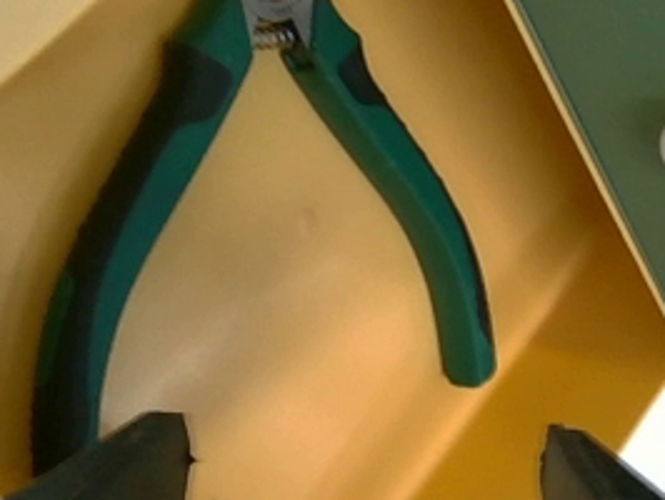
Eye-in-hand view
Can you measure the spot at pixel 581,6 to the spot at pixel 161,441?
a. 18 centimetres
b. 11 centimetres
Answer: b.
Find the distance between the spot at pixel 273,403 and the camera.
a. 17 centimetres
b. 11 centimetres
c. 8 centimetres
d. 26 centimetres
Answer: d.
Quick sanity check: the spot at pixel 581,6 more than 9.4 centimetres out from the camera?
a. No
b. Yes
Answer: b.
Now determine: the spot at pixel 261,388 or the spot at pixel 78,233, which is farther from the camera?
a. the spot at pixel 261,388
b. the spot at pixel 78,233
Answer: a.
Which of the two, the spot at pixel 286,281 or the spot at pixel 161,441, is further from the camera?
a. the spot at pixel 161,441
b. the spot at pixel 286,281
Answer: b.
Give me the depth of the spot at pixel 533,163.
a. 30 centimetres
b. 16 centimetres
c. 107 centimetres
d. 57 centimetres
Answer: a.
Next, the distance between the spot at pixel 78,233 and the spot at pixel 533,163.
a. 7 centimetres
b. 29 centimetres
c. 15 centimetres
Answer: c.
